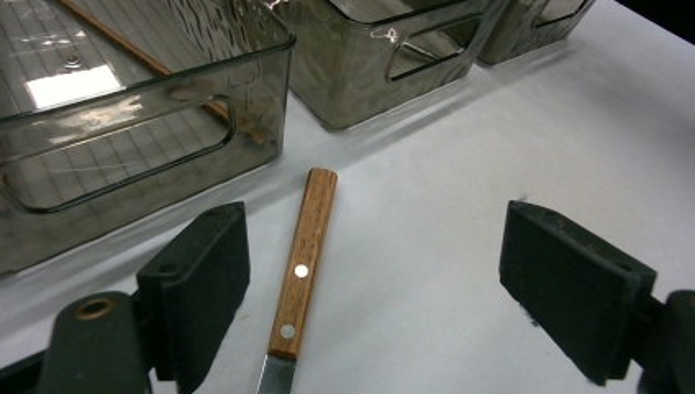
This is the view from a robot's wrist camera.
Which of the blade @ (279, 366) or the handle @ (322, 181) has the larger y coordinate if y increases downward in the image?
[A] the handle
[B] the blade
[B] the blade
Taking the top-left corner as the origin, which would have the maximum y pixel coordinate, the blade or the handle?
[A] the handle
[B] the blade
[B] the blade
